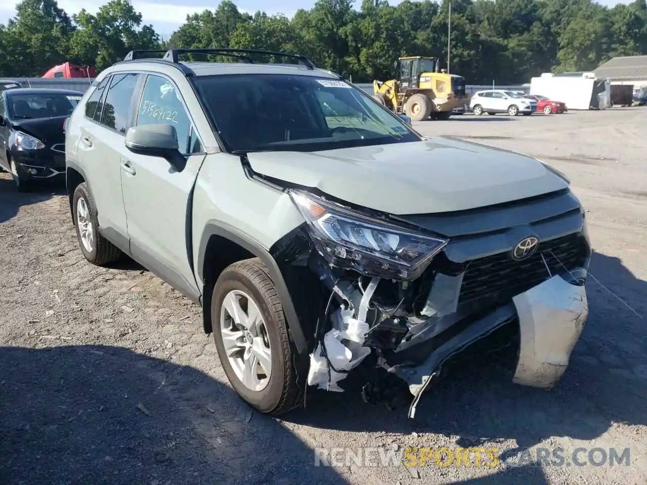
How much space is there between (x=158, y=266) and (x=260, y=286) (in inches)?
56.1

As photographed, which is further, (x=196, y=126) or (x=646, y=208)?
(x=646, y=208)

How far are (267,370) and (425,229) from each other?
3.64 feet

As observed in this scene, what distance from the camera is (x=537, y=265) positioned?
2.72 metres

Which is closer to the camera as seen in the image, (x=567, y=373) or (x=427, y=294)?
(x=427, y=294)

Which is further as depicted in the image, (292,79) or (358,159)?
(292,79)

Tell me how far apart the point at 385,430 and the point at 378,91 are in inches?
1172

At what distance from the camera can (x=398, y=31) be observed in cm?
6888

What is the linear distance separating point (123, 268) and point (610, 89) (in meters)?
52.3

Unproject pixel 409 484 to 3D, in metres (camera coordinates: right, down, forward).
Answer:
(0.39, 1.10, 2.52)

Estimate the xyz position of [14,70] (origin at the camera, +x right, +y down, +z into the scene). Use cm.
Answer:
(-2931, -1632, 5259)

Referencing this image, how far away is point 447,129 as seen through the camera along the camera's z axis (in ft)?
75.7

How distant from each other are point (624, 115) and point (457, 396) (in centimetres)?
3679

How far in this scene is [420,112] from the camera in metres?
28.5

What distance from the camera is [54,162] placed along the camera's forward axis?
8.55 m

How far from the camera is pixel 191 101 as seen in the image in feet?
11.4

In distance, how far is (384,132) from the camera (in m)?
3.93

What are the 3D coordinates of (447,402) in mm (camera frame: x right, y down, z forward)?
(688, 890, 3086)

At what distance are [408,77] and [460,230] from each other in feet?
96.1

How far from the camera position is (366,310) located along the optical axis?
7.72 feet

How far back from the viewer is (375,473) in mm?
2578

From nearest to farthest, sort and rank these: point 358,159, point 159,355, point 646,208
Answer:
1. point 358,159
2. point 159,355
3. point 646,208

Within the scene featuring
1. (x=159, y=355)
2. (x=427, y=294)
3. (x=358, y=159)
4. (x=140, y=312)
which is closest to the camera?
(x=427, y=294)
